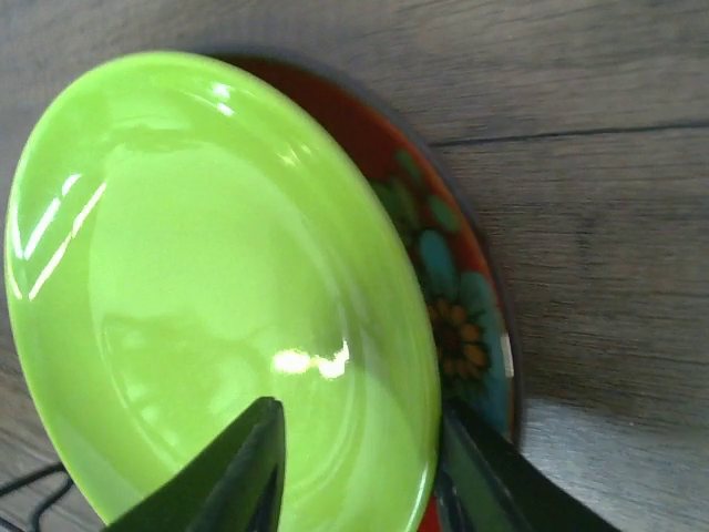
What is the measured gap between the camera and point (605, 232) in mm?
86

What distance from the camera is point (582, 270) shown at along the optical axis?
0.089 m

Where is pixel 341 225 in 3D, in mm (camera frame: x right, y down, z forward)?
(-2, -9, 96)

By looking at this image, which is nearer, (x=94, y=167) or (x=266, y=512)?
(x=266, y=512)

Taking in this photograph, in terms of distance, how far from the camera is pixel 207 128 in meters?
0.110

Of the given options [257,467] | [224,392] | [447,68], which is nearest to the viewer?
[257,467]

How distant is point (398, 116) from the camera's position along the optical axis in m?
0.103

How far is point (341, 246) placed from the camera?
0.100 metres

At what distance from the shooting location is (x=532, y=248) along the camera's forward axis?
0.306 ft

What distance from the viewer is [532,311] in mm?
95

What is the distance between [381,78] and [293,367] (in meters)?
0.078

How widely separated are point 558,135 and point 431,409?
61 mm

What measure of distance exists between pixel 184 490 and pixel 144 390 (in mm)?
103

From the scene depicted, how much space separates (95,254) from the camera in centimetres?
14.7

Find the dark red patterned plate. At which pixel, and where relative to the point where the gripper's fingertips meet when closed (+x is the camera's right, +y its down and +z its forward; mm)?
(454, 300), offset (21, -27, -1)

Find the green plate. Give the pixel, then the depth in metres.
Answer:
[212,288], 0.127 metres

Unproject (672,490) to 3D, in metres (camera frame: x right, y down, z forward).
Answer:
(0.066, 0.046, 0.088)

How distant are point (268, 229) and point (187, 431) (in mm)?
76

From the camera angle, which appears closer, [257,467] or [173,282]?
[257,467]
